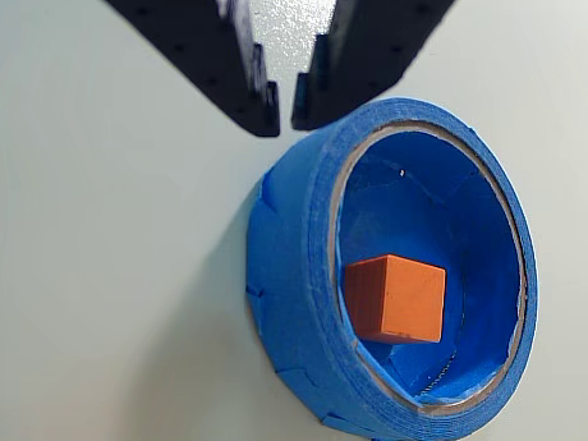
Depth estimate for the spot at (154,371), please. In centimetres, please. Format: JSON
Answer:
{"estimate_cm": 20.3}
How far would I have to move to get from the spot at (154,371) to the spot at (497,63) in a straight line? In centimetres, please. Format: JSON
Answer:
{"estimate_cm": 13.1}
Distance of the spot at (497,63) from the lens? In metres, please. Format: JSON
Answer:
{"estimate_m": 0.283}
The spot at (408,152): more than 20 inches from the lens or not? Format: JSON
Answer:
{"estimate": false}
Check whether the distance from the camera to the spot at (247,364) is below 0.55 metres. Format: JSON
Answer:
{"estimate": true}
